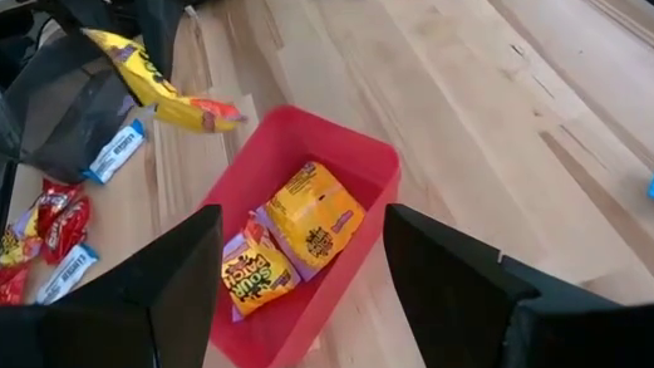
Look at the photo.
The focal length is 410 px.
1. In the approach direction, what's the distance between the fingertips and the red bin at (265, 343) (millimeters)? Roughly is fine.
148 mm
2. Is the yellow candy packet at (183, 112) within a radius of 200 mm around the gripper fingertips? Write 1 for yes and 0 for no.
1
3. Project the fingertip-to-red packet at (67, 227) vector onto the approach axis: how long is it (millimeters)? Roughly is fine.
290 mm
4. Shift the hand to face the red packet at (67, 227): how much over and up or down (millimeters)? Roughly is fine.
left: 236 mm / down: 181 mm
5. Shift the hand to face the red bin at (265, 343): how much over and up or down (millimeters)? Roughly is fine.
left: 15 mm / down: 198 mm
